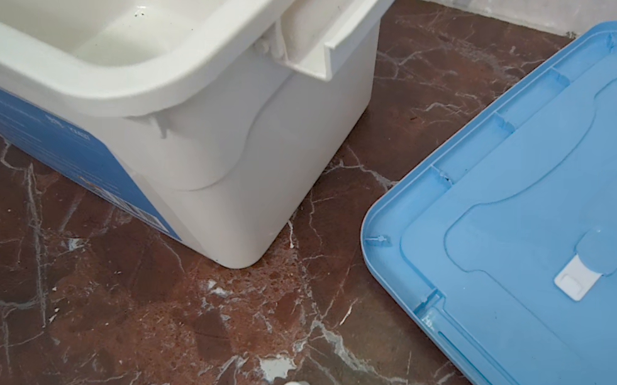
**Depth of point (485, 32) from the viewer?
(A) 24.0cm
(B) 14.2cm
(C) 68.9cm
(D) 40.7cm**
D

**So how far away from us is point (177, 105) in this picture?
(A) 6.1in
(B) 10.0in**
A

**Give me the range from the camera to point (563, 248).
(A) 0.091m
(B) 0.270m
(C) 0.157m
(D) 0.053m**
B

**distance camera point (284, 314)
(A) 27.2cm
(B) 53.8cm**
A

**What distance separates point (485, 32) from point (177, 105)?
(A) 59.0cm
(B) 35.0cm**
B

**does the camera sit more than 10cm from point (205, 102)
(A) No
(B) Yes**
B

